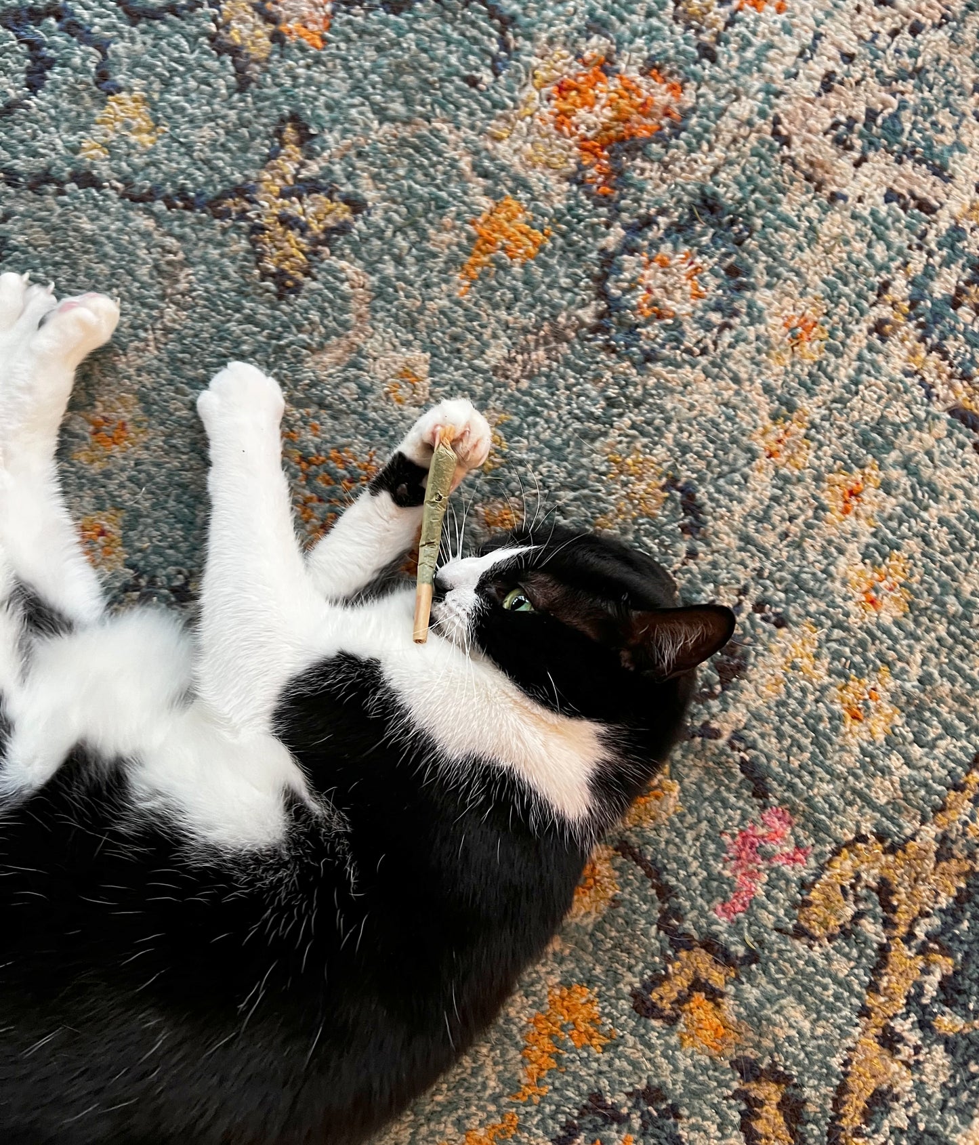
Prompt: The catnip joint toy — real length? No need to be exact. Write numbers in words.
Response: eighty-four millimetres

